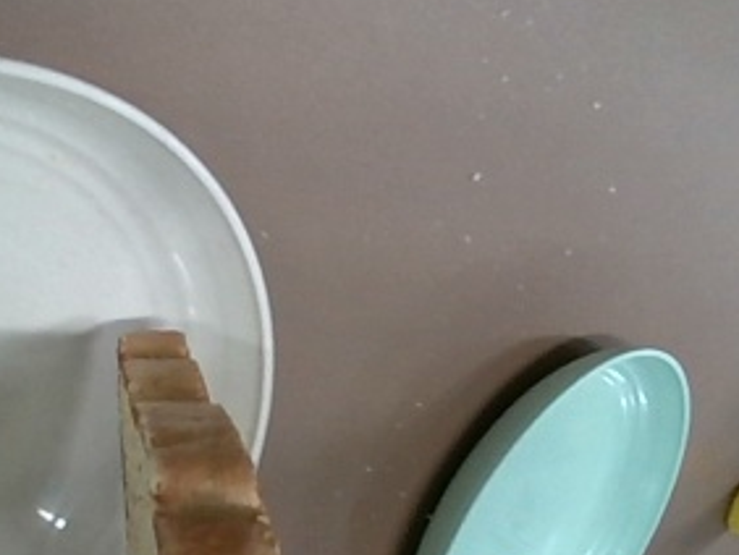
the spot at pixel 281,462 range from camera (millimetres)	347
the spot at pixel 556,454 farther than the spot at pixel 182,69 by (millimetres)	229
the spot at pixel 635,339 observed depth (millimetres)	520
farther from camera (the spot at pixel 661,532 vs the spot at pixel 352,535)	spot at pixel 661,532
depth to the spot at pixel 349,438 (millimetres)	373
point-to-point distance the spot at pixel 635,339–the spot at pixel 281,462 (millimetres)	240
